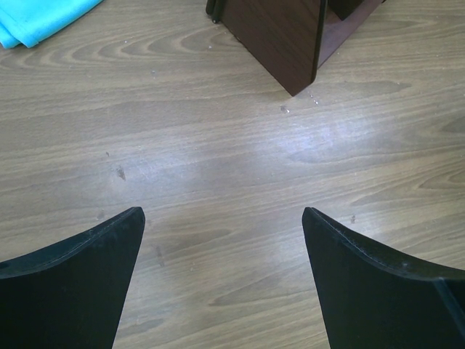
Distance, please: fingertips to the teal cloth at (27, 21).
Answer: 28 cm
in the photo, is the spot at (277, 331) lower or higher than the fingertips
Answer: lower
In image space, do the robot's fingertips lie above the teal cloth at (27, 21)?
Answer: no
